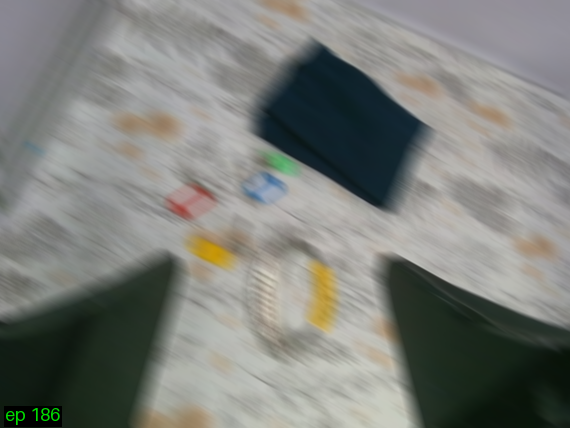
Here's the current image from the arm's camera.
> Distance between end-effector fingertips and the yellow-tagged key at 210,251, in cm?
approx. 27.9 cm
